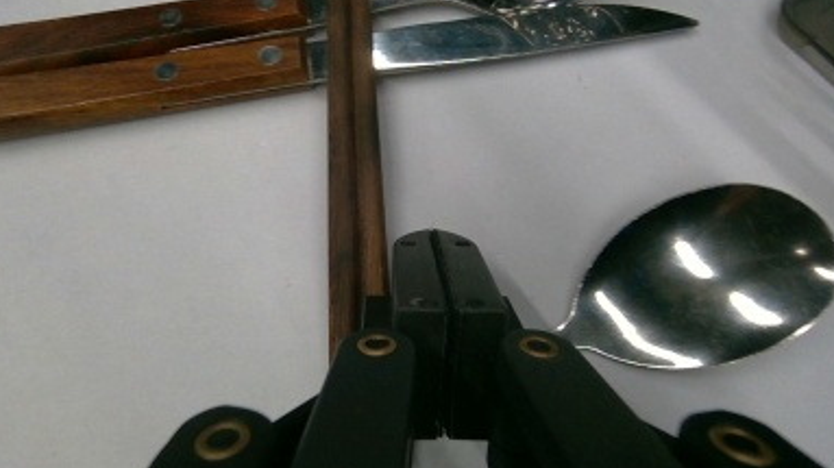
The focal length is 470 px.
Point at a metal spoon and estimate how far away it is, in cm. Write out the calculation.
Pixel: (715, 277)
Endpoints: (669, 200), (722, 361)
Span in the image = √((722 - 669)² + (361 - 200)²) = 169 px
Actual span ≈ 3.5 cm
Depth = focal length · actual span / span in the image = 470 · 3.5 / 169 = 9.7 cm
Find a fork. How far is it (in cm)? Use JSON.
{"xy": [133, 31], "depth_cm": 12.6}
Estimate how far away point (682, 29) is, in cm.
13.2
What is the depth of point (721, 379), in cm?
10.3
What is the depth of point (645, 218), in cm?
10.4
